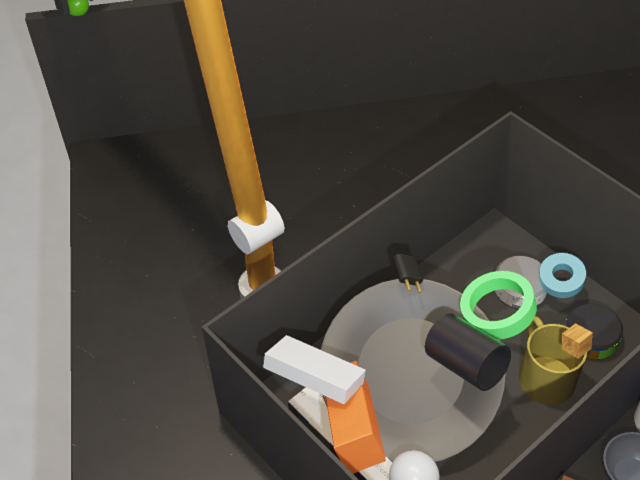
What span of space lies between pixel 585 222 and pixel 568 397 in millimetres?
274

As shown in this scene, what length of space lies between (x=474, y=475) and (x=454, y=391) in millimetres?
118

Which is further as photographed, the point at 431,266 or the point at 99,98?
the point at 99,98

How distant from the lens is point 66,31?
5.189 ft

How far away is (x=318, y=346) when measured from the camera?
4.797 ft

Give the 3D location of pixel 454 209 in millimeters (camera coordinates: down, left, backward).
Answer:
(-49, -217, -1531)

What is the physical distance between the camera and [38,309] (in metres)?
2.332

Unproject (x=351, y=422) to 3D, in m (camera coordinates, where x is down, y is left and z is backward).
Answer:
(0.230, -0.040, -1.198)

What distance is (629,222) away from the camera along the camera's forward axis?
139.5 cm

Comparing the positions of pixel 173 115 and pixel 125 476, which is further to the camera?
pixel 173 115

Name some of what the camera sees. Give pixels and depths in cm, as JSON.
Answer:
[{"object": "mug", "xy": [552, 358], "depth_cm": 143.5}]

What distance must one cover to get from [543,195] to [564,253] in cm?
10.0

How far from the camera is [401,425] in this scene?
1.326 m

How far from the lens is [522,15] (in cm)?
172.2

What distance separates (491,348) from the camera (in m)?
1.231

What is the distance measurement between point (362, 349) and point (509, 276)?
0.232m

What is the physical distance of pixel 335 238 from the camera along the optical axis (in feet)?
4.336

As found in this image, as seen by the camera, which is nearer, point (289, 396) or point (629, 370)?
point (629, 370)
